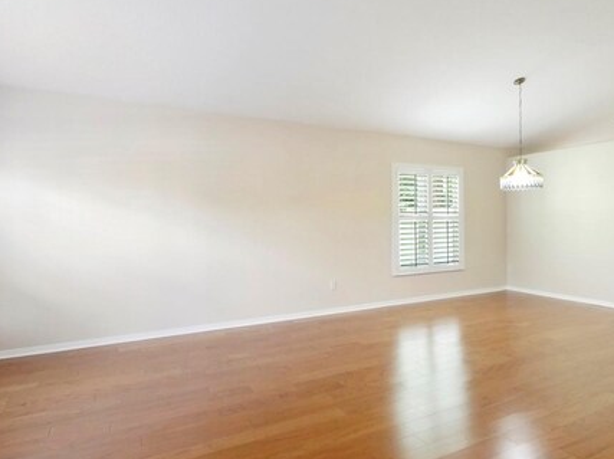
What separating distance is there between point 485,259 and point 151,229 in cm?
520

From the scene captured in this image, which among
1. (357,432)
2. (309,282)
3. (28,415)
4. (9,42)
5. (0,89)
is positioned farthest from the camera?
(309,282)

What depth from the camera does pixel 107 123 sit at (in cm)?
435

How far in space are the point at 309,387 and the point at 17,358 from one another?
115 inches

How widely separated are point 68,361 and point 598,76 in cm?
651

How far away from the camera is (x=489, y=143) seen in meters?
6.27

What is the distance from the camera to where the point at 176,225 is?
4.60 meters

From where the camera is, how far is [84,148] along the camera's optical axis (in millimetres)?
4268

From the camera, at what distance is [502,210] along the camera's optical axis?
6.60 meters

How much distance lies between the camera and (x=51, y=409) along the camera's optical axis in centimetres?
290

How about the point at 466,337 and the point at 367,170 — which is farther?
the point at 367,170

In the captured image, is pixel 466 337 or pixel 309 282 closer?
pixel 466 337

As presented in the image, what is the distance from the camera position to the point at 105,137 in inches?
171

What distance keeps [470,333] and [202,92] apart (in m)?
3.91

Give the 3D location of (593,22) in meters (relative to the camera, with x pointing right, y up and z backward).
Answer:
(2.70, 1.95, -3.31)

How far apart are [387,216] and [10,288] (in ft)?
14.3

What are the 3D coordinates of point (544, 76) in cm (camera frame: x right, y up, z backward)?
(281, 180, -423)

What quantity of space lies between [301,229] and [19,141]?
2984 millimetres

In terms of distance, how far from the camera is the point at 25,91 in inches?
162

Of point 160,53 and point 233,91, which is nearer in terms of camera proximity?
point 160,53

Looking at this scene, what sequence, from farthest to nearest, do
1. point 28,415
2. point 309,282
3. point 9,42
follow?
point 309,282
point 9,42
point 28,415

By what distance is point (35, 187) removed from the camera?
412 cm

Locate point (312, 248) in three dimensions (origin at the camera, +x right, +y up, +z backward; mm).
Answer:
(115, -251, -5193)
